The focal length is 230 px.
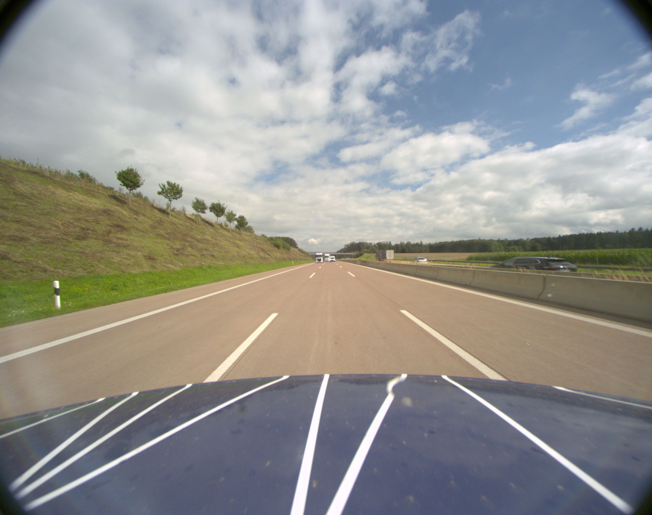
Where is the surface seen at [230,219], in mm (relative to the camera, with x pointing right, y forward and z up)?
(-23871, 56571, 9901)

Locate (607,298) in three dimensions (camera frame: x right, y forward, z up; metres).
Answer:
(6.75, 5.52, -0.92)

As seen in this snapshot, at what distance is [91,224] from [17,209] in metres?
4.07

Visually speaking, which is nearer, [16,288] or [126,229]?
[16,288]

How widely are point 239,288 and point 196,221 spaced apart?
37.5m

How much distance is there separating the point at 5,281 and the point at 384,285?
677 inches

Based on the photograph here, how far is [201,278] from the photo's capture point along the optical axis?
65.4 ft

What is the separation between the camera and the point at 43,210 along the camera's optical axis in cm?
1609

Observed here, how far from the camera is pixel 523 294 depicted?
789 cm

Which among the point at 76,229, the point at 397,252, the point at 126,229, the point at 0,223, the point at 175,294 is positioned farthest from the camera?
the point at 397,252

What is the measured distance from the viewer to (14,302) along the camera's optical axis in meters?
8.39

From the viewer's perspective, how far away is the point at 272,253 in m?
64.6

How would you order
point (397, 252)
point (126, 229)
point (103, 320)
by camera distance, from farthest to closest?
point (397, 252)
point (126, 229)
point (103, 320)

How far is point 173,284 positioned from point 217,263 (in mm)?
13185

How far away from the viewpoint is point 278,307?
787 centimetres

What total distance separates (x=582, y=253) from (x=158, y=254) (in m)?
59.9

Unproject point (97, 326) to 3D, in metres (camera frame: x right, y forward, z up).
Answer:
(-6.25, 6.24, -1.80)

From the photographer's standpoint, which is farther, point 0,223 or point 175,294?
point 0,223

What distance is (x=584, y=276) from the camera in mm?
8111

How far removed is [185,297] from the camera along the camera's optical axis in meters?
10.7

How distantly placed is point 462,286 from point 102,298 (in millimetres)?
17265

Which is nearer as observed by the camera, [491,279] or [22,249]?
[491,279]

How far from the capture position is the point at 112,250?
16.8 m
